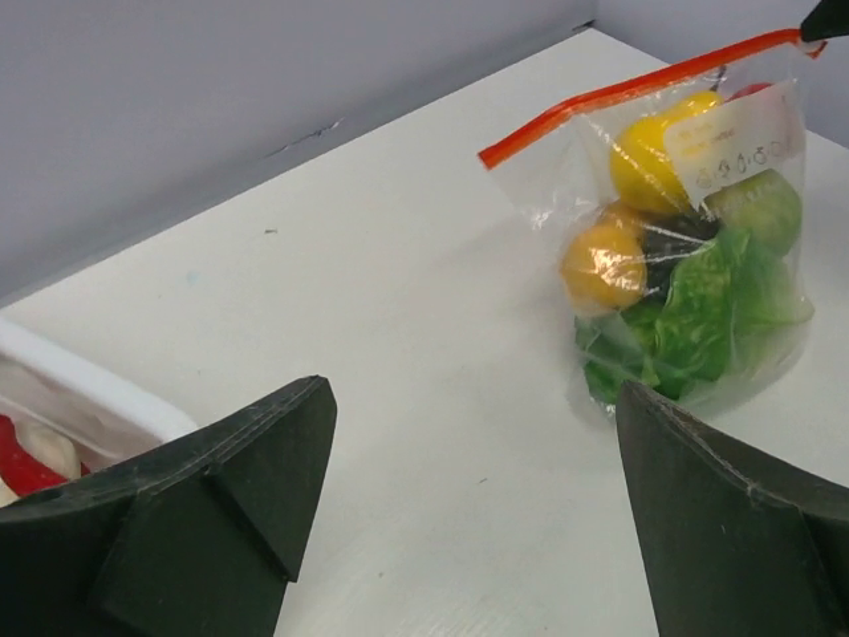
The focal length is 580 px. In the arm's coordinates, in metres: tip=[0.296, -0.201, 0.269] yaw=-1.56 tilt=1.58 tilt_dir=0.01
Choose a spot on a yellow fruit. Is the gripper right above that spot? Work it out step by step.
Yellow fruit: at (601, 264)
Spot straight below the gripper: (475, 622)
Offset right in the picture: about 0.077 m
Offset up in the picture: about 0.188 m
Picture right, in the arm's axes = (cos(yaw), sin(yaw)) = (cos(-1.56), sin(-1.56)) = (0.011, -1.000)
Picture up, in the arm's axes = (-sin(yaw), cos(yaw)) = (1.000, 0.011)
Move = offset right * picture right + offset up * picture up = 0.077 * (0.011, -1.000) + 0.188 * (1.000, 0.011) = (0.189, -0.075) m
New position = tip + move = (0.296, -0.201) + (0.189, -0.075) = (0.485, -0.276) m
Distance to move = sqrt(0.189^2 + (-0.075)^2) = 0.203 m
Lined up (within 0.02 m)? 0.203 >= 0.02, so no
